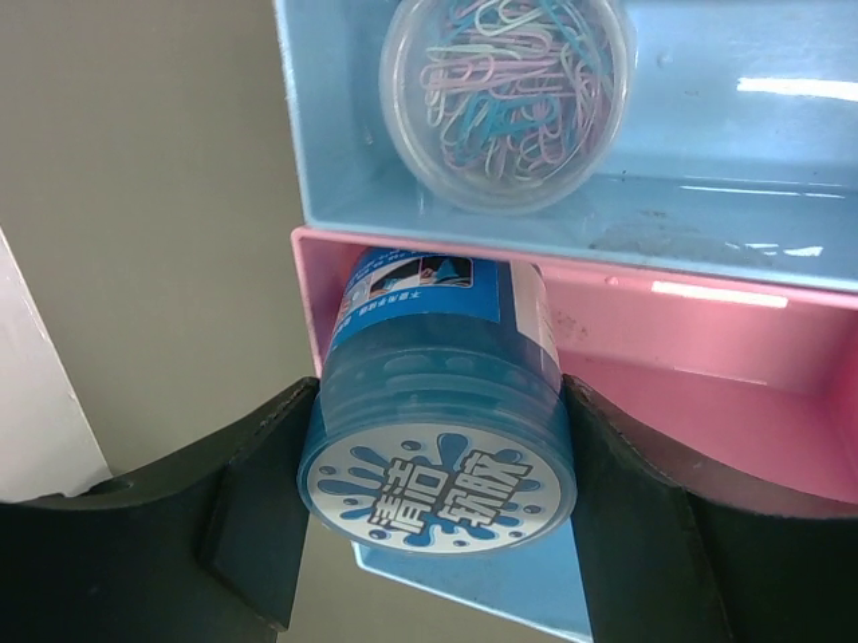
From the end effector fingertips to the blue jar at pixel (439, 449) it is 1.9 inches.
